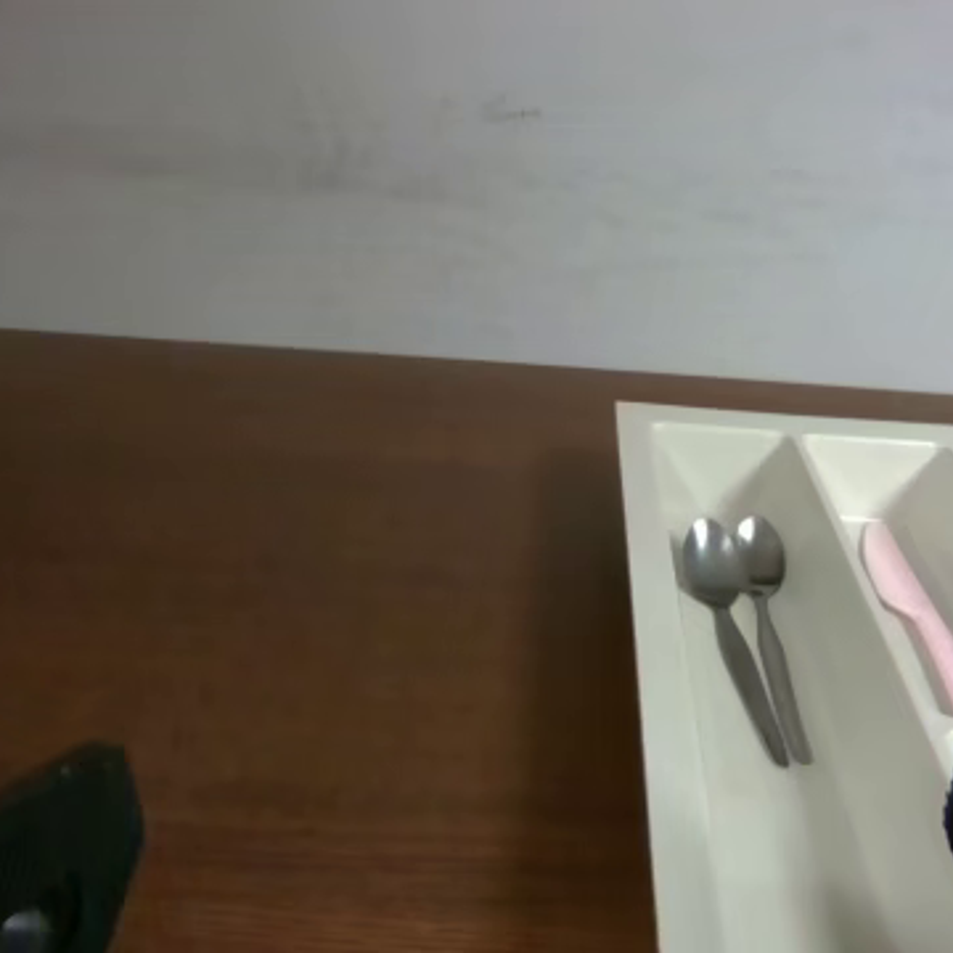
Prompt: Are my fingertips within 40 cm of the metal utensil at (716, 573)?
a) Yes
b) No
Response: a

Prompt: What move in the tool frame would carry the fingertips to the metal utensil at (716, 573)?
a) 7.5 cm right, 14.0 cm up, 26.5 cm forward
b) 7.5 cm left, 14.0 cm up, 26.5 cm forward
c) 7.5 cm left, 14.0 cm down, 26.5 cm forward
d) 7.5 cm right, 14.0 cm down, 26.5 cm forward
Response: d

